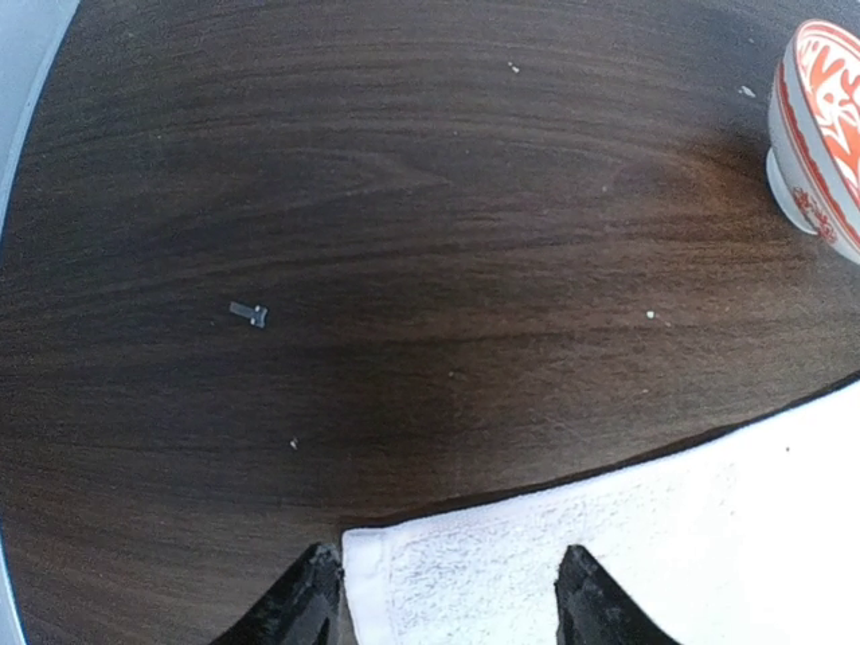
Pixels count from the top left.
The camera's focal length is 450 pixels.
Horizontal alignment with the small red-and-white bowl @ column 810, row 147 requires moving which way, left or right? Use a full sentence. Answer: The side of the gripper that the small red-and-white bowl @ column 810, row 147 is on is the right.
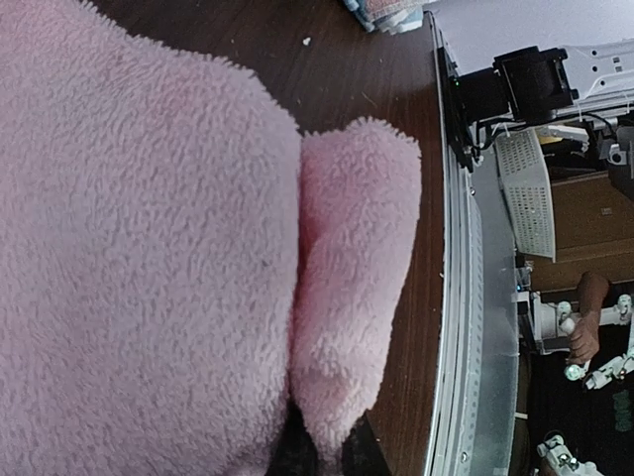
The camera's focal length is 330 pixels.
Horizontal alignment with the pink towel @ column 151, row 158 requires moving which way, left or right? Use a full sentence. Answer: The side of the gripper that the pink towel @ column 151, row 158 is on is the left.
